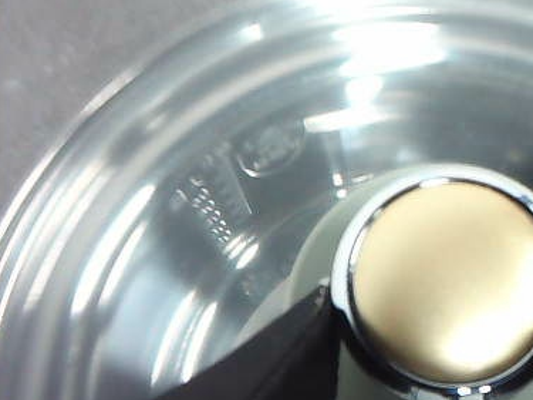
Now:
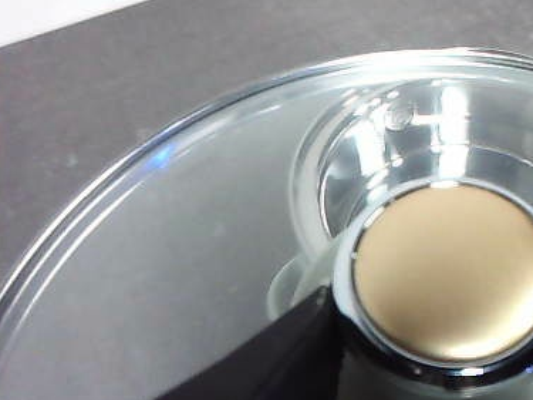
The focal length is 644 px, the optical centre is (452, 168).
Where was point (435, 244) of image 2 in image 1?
moved
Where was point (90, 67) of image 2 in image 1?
out of view
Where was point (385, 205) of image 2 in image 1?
moved
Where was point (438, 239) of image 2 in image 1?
moved
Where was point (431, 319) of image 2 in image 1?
moved
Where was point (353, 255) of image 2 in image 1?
moved
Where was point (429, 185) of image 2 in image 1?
moved
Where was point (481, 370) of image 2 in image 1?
moved
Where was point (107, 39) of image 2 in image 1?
out of view
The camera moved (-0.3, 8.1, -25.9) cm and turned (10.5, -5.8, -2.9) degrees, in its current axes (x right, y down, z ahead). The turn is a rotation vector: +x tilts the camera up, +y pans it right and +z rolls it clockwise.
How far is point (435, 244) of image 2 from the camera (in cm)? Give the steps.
In image 1: it moved, so can't triangulate
Depth by eye: about 11.6 cm
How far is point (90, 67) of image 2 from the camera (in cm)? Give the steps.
In image 1: out of view, so can't triangulate
Depth by eye: about 69.1 cm
